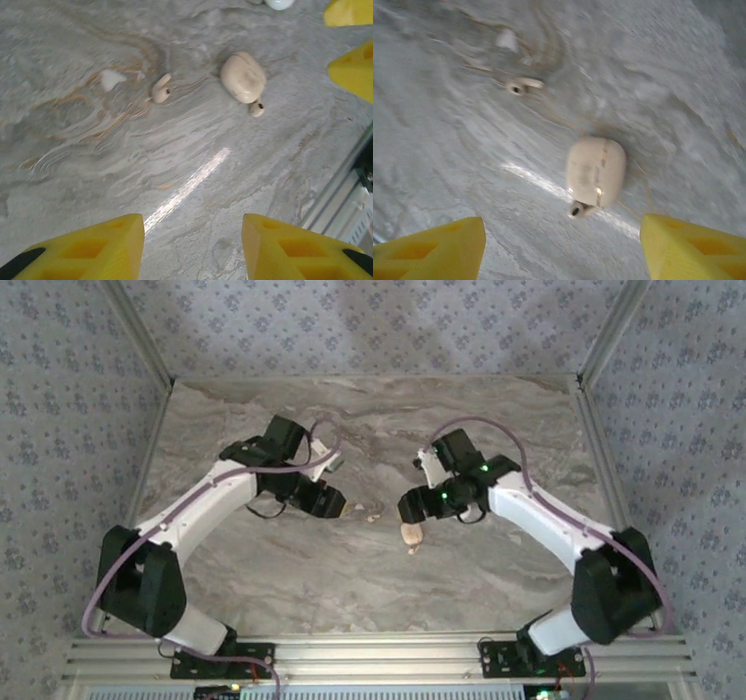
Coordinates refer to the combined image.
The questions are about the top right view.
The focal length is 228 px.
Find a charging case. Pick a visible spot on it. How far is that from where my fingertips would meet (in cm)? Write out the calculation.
Where the fingertips would meet: pixel (562, 226), depth ≈ 9.3 cm
Charging case: pixel (595, 170), depth ≈ 16.8 cm
Ahead = object depth − fingertip depth = 16.8 − 9.3 = 7.5 cm
Right of the fingertips ≈ 2.5 cm
Down from the fingertips ≈ -1.3 cm
Straight-line distance = √(ahead² + right² + down²) = √(7.5² + 2.5² + (-1.3)²) = 8.0 cm
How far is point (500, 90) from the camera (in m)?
0.22
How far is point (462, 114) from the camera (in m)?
0.24
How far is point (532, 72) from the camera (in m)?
0.20
